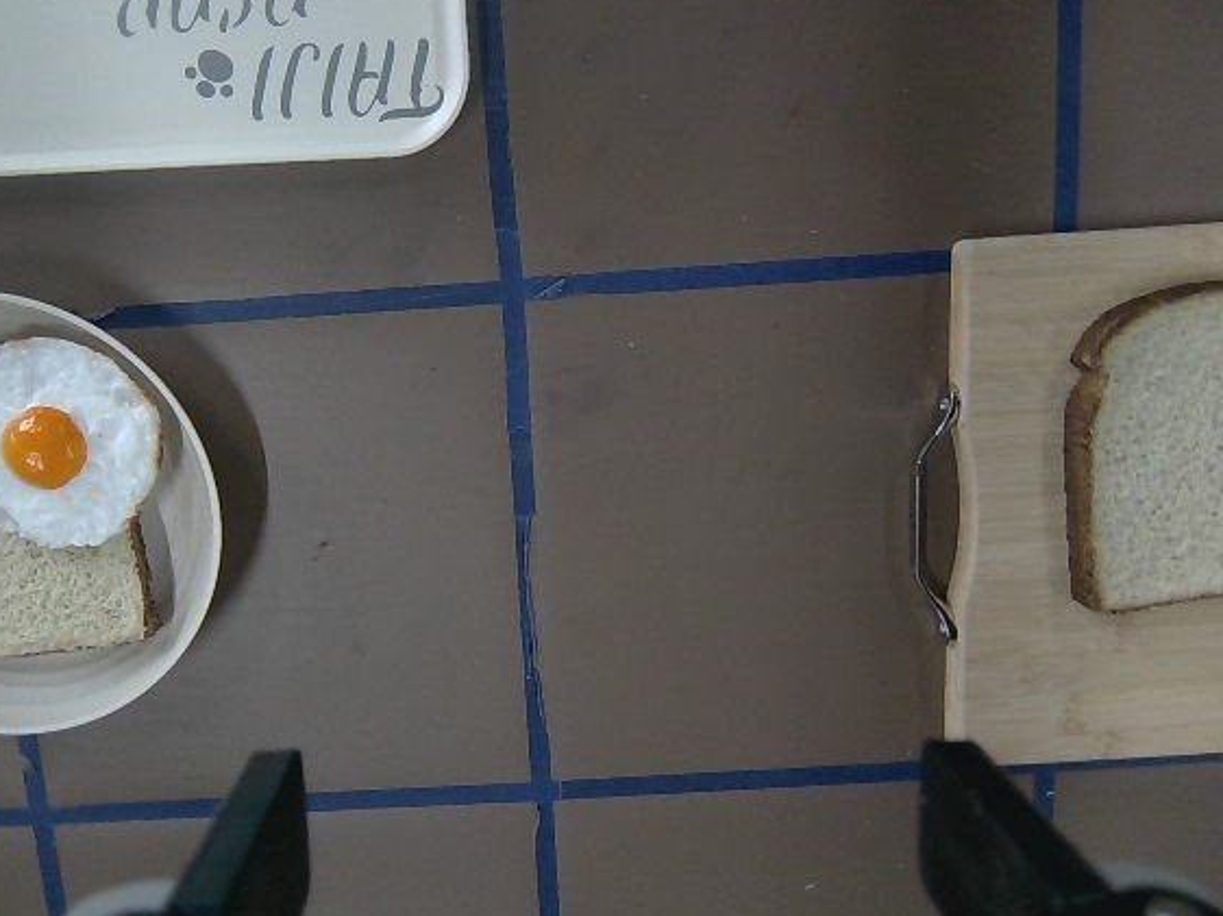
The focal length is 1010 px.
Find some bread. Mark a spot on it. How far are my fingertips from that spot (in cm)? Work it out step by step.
Where the fingertips would meet: pixel (605, 766), depth ≈ 16.0 cm
Bread: pixel (1143, 414), depth ≈ 41.9 cm
Ahead = object depth - fingertip depth = 41.9 - 16.0 = 25.9 cm
Right of the fingertips ≈ 24.3 cm
Down from the fingertips ≈ -5.3 cm
Straight-line distance = sqrt(ahead^2 + right^2 + down^2) = sqrt(25.9^2 + 24.3^2 + (-5.3)^2) = 35.9 cm
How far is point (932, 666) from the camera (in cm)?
46.8
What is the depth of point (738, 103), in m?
0.423
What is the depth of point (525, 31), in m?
0.420
